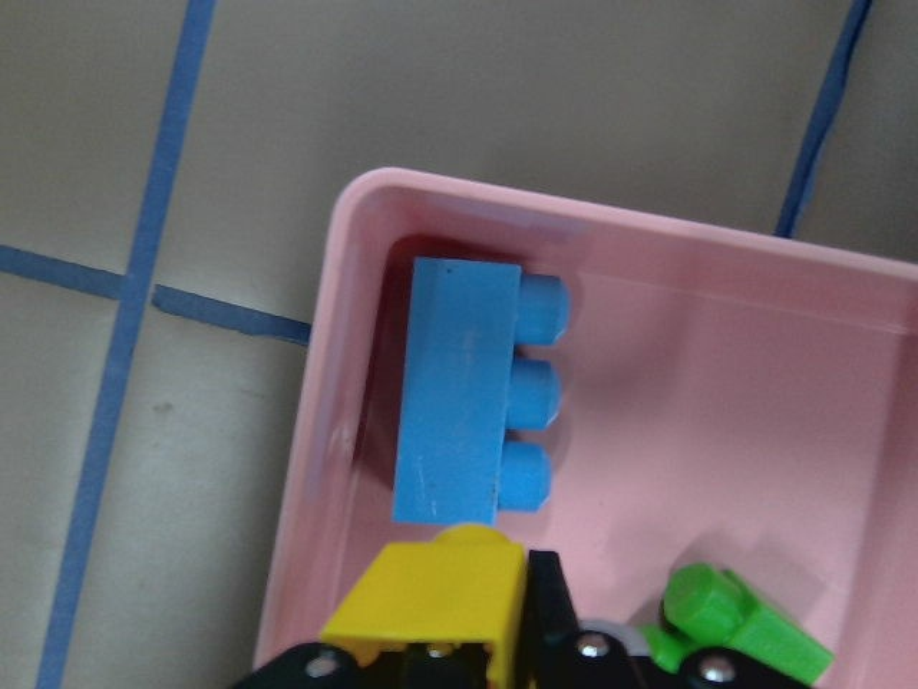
In the camera picture, the jaws need to travel toward the blue block at x=469, y=394 by going up.
The off-center distance of the blue block at x=469, y=394 from the gripper centerline is 11 mm to the left.
The gap between the jaw tips and the yellow block at x=451, y=589 is about 38 mm.
Along the gripper's pointing direction, the blue block at x=469, y=394 lies ahead of the fingertips by 79 mm.
